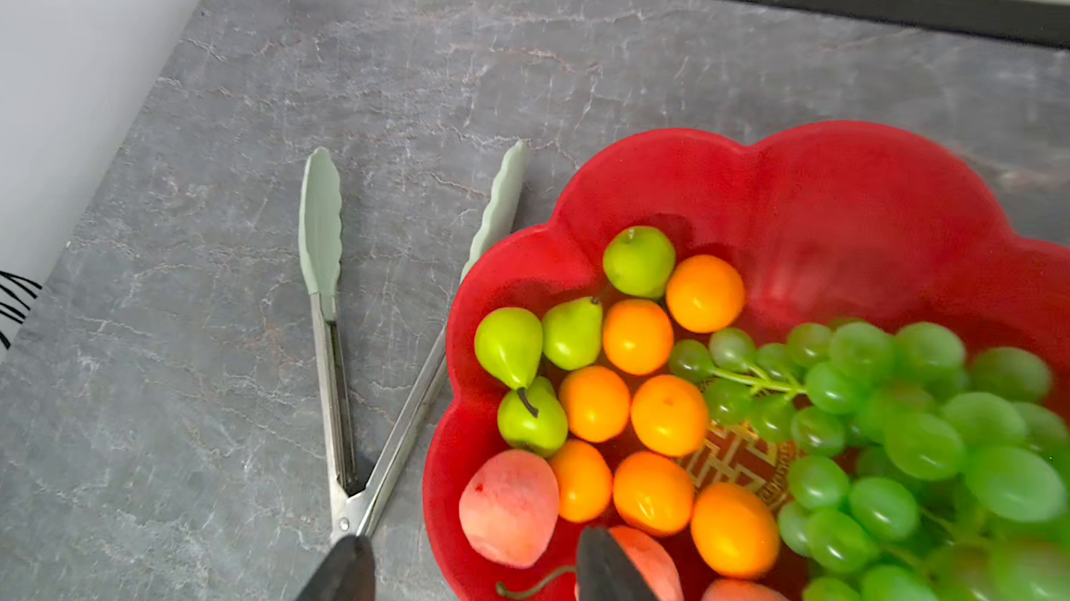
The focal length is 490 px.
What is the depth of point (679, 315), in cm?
22.2
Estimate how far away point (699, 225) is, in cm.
23.0
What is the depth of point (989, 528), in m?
0.142
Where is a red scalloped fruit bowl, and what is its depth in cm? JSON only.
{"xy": [854, 223], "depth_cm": 19.9}
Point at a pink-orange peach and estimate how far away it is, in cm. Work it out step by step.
Pixel: (509, 505)
Endpoints: (466, 484), (554, 528)
Size in the image = √((554 − 466)² + (528 − 484)²) = 98 px
Physical size ≈ 3.8 cm
Distance from the camera = focal length × physical size / size in the image = 490 × 3.8 / 98 = 19.0 cm
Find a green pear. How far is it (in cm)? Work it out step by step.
Pixel: (572, 326)
Endpoints: (543, 334), (601, 334)
Size in the image = 601 − 543 = 58 px
Physical size ≈ 2.6 cm
Distance from the camera = focal length × physical size / size in the image = 490 × 2.6 / 58 = 22.0 cm
